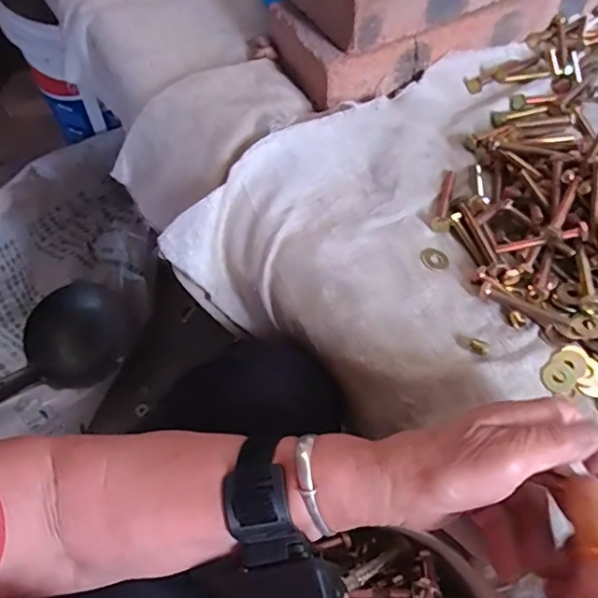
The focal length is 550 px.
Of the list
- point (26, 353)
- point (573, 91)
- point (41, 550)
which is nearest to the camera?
point (41, 550)

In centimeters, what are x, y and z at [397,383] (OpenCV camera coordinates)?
(6.7, 5.8, 37.4)

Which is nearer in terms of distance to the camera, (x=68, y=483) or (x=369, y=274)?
(x=68, y=483)

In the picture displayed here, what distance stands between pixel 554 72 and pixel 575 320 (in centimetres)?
26.7

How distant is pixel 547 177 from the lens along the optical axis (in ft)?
1.415

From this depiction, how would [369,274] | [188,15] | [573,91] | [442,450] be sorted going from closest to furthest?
1. [442,450]
2. [369,274]
3. [573,91]
4. [188,15]

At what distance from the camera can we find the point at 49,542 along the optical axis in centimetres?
30.9

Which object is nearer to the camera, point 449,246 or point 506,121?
point 449,246

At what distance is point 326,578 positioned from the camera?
28.9 cm

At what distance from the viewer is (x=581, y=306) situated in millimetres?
381

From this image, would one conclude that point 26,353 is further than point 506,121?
Yes

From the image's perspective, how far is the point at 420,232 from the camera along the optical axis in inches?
17.01

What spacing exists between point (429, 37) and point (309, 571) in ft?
1.418

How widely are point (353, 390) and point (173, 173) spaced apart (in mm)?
241

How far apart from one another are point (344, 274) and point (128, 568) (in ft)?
0.781

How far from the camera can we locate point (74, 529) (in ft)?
0.997

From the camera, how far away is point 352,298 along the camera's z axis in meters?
0.399

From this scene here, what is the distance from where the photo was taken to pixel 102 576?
0.328 m

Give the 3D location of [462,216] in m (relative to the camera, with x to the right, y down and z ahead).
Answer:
(0.129, -0.065, 0.431)

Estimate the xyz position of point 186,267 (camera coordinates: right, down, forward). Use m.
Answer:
(-0.088, -0.025, 0.429)

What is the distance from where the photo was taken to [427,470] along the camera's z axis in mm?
274

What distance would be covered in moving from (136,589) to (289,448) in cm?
14.6

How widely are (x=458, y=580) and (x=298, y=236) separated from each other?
28.8 cm
